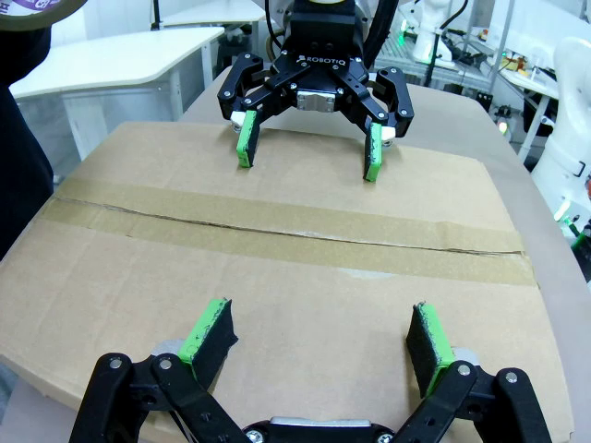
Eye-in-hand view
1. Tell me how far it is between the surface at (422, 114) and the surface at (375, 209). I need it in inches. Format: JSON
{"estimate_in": 17.5}
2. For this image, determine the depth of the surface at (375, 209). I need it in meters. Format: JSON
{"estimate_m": 0.215}
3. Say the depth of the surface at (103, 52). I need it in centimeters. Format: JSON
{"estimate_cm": 94.5}
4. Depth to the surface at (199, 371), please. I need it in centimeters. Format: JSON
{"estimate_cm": 10.4}
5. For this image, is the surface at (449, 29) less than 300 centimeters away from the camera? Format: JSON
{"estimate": true}
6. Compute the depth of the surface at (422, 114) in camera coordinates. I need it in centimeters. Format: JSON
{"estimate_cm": 56.9}
